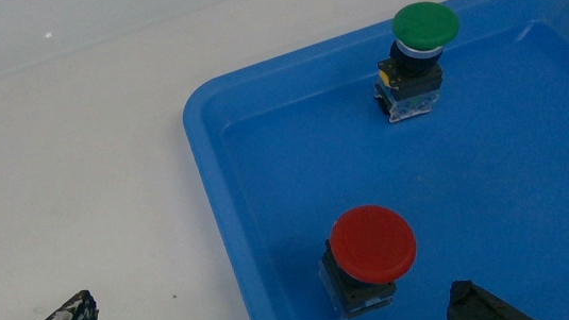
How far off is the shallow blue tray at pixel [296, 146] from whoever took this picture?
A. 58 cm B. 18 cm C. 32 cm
C
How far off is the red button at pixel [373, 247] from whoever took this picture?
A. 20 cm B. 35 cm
A
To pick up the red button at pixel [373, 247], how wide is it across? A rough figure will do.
4 cm.
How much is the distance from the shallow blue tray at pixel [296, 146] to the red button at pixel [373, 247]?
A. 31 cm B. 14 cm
B
